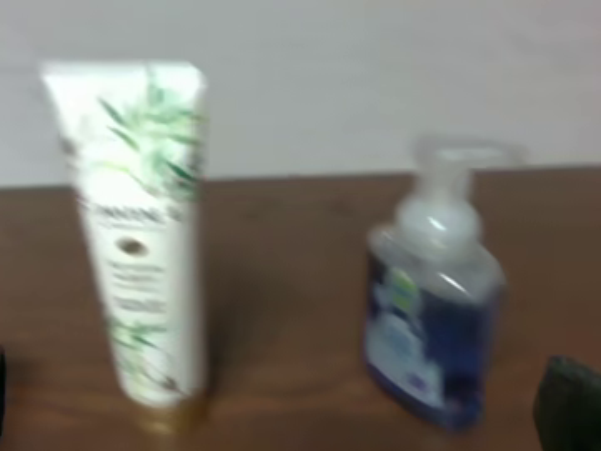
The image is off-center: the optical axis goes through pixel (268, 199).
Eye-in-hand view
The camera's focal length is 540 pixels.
**Suppose the camera sits at the origin with axes x right, y down, z forward. Where, in inches, is the bottle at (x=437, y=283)?**
[3.4, 1.7, 11.0]

**Tell me the x, y, z offset in inches from the gripper's fingertips to the Pantene tube, along camera axes x right, y down, z forward.**
[-2.5, -3.1, 5.9]

